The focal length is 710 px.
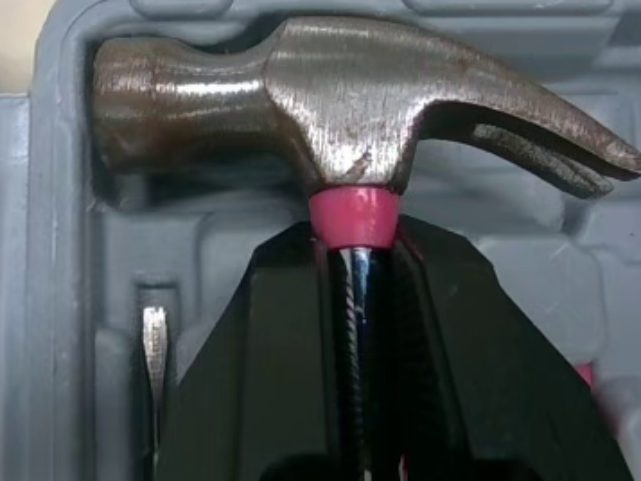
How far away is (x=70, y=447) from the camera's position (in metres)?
0.102

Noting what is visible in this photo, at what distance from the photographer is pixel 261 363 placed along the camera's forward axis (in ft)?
0.227

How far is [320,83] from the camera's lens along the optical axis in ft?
0.308

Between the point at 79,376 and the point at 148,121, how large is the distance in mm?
39

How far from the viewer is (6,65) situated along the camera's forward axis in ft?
0.395

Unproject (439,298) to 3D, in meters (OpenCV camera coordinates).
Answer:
(0.013, 0.006, 0.076)

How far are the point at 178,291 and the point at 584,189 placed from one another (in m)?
0.062

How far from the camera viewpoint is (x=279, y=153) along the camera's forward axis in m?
0.096

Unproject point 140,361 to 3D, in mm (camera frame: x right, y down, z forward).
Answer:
(-27, 18, 108)

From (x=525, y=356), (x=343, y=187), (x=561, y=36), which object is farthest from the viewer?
(x=561, y=36)

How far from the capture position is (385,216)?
0.304 feet

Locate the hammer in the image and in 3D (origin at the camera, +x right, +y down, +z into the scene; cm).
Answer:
(342,103), at (0.3, -1.9, 9.4)

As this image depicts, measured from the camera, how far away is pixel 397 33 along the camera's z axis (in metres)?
0.095

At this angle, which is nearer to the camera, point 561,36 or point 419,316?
point 419,316

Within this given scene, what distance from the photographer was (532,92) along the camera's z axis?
9.3 centimetres

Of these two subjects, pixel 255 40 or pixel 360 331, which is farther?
pixel 255 40

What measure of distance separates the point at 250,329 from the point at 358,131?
1.29 inches
